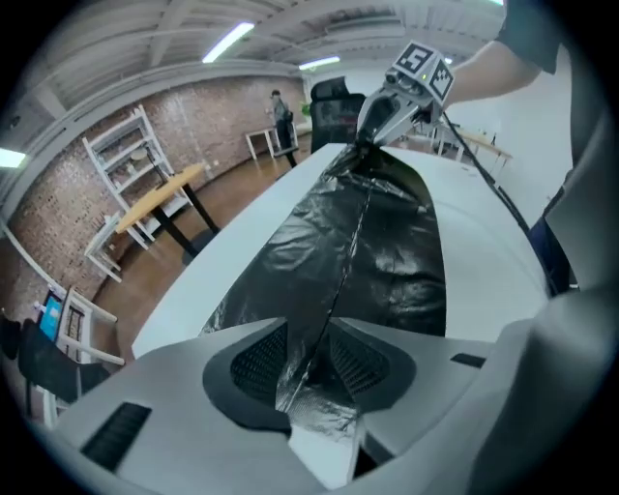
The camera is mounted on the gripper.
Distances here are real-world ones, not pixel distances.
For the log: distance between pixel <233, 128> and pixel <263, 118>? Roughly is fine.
1.2 m
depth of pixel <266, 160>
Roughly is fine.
3.2 m
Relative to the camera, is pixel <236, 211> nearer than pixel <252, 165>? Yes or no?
Yes
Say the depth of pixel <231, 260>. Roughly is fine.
0.2 m
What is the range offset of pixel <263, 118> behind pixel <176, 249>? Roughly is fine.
2.0 m
